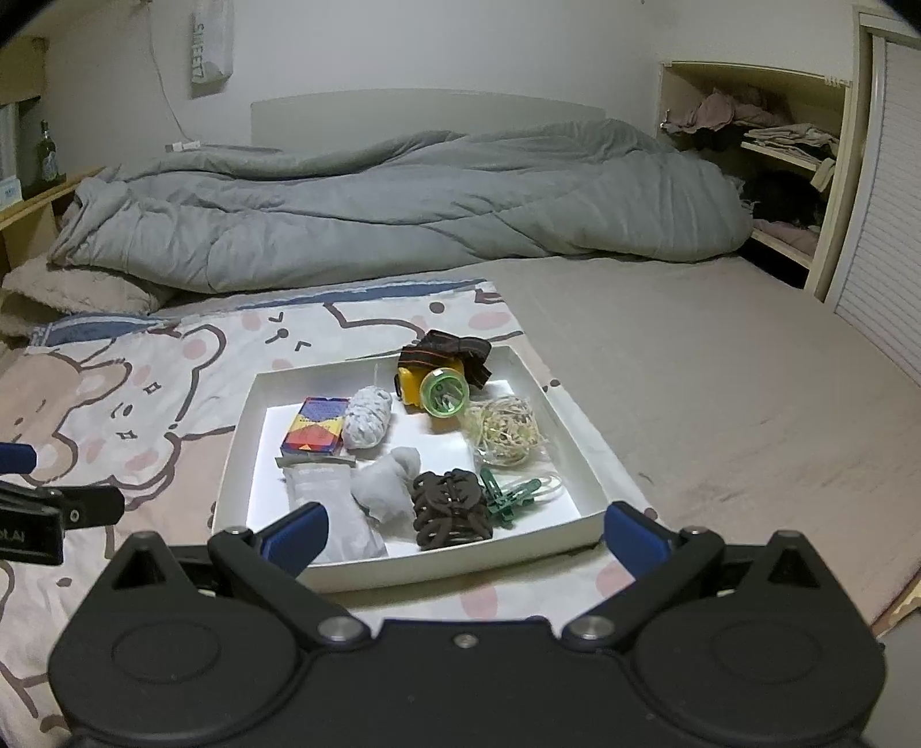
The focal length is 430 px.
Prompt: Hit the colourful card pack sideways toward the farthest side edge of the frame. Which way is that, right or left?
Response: Right

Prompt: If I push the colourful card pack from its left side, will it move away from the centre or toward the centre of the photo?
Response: Toward the centre

